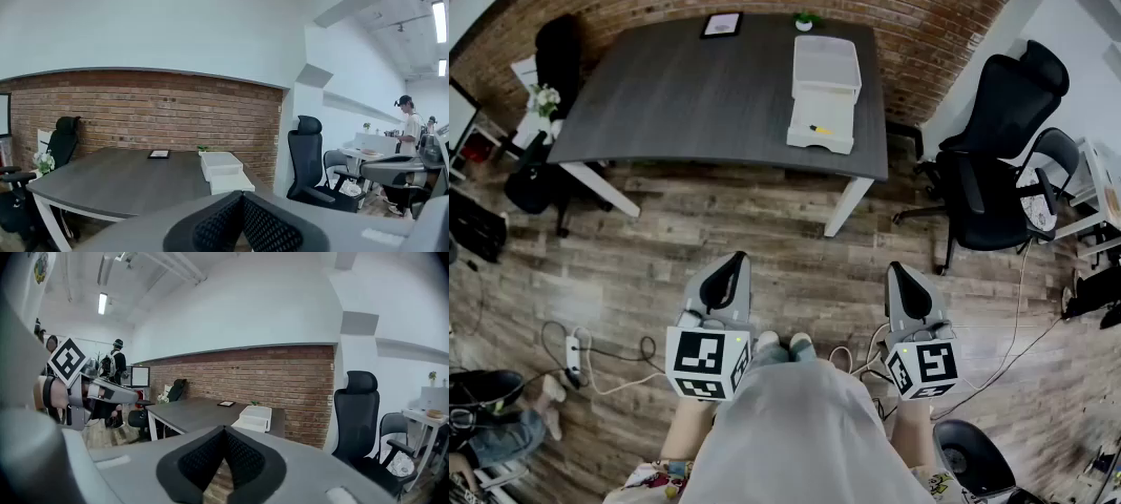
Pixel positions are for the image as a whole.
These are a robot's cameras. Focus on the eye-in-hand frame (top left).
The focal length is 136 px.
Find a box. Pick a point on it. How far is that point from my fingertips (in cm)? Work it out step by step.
Where the fingertips would meet: at (249, 190), depth: about 11.0 cm
Box: at (225, 170), depth: about 69.4 cm
Forward = object depth - fingertip depth = 69.4 - 11.0 = 58.4 cm
Right of the fingertips: about -8.4 cm
Down from the fingertips: about 16.9 cm
Straight-line distance = sqrt(forward^2 + right^2 + down^2) = sqrt(58.4^2 + (-8.4)^2 + 16.9^2) = 61.4 cm
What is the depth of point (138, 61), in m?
0.832
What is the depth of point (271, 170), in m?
1.450
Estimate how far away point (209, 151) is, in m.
1.209
